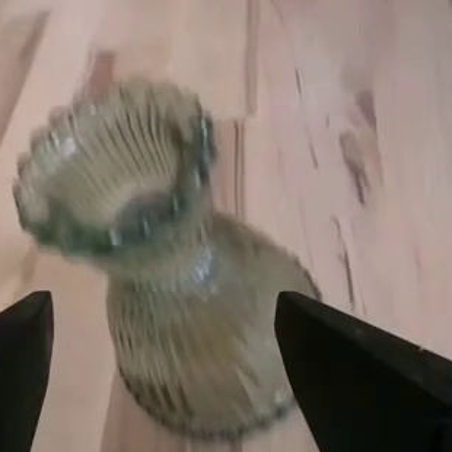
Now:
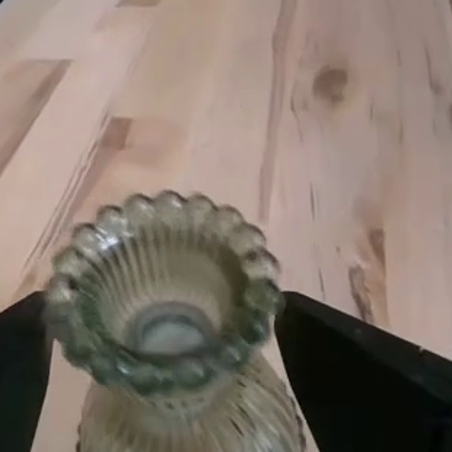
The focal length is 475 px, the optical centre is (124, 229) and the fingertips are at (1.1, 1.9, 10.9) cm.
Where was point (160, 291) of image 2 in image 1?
[132, 182]
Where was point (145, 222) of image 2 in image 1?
[96, 120]
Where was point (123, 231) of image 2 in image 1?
[77, 133]
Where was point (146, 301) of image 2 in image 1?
[122, 195]
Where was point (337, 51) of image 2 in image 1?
out of view
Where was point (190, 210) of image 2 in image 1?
[132, 95]
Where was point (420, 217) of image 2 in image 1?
[411, 72]
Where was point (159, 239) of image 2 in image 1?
[113, 133]
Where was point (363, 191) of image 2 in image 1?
[349, 59]
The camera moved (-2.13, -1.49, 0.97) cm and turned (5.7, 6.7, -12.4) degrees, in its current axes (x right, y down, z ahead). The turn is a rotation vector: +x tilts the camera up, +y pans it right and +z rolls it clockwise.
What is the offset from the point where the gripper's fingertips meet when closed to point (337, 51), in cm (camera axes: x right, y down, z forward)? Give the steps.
Same point in image 1: out of view, so can't triangulate
Estimated depth ≈ 27.2 cm
Right of the camera = (x - centre x) × depth / focal length = (337 - 124) × 27.2 / 475 = 12.2 cm
Down from the camera = (y - centre y) × depth / focal length = (51 - 229) × 27.2 / 475 = -10.2 cm
Offset = (right, down, depth) - fingertips = (12.2, -10.2, 27.2) - (1.1, 1.9, 10.9) = (11.1, -12.1, 16.3) cm
Would the fingertips close on that exact spot? no
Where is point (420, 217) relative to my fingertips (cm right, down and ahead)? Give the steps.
Same point in image 1: (411, 72)
Lens distortion: small
Without the rotation = (411, 72) rotated by (-5.7, -6.7, 12.4) degrees = (355, 184)
Shift in x = 355 - 420 = -65 px
Pixels from centre = 355 - 124 = 231 px
Depth = (focal length × move right - pixels from centre × move ahead) / shift = (475 × (-2.13) - 231 × 0.97) / (-65) = (-1011.75 - 224.07) / (-65) = -1235.82 / (-65) = 19.0 cm
Right of the camera = (x - centre x) × depth / focal length = (420 - 124) × 19.0 / 475 = 11.8 cm
Down from the camera = (y - centre y) × depth / focal length = (217 - 229) × 19.0 / 475 = -0.5 cm
Offset = (right, down, depth) - fingertips = (11.8, -0.5, 19.0) - (1.1, 1.9, 10.9) = (10.7, -2.4, 8.1) cm
Would the fingertips close on that exact spot? no
